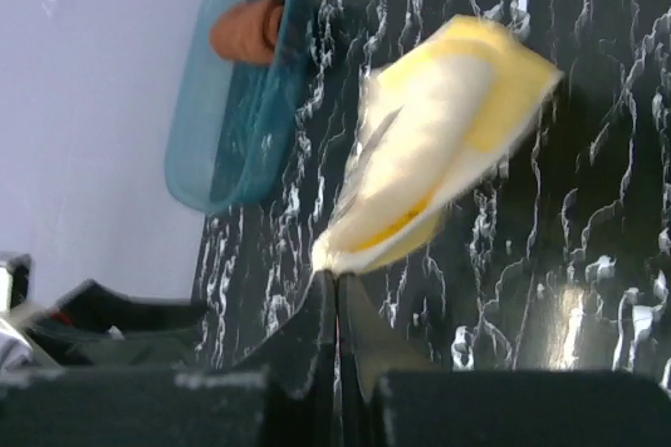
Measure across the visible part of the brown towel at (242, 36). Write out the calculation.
Actual size: about 8.4 cm
Endpoints: (238, 60), (250, 1)
Size in pixels = sqrt((250 - 238)^2 + (60 - 1)^2) = 60 px
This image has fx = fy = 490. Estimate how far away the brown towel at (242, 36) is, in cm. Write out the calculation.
Distance = focal length * actual size / size in pixels = 490 * 8.4 / 60 = 68.6 cm
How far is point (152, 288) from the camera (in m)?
0.862
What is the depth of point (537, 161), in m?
0.436
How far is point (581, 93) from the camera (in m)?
0.414
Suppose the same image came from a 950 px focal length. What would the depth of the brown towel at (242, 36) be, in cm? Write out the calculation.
Distance = focal length * actual size / size in pixels = 950 * 8.4 / 60 = 133.0 cm
